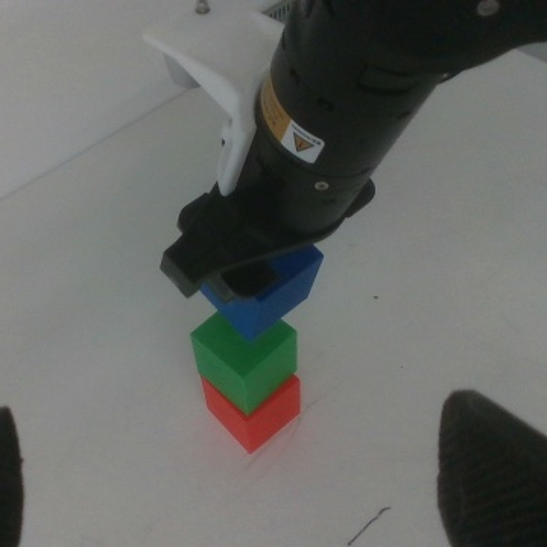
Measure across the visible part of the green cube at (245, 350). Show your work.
Physical span ≈ 7.0 cm
Endpoints: (211, 316), (280, 385)
Apparent span = sqrt((280 - 211)^2 + (385 - 316)^2) = 98 px
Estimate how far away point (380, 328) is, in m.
0.574
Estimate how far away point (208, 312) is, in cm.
60.2
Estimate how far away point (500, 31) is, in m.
0.192
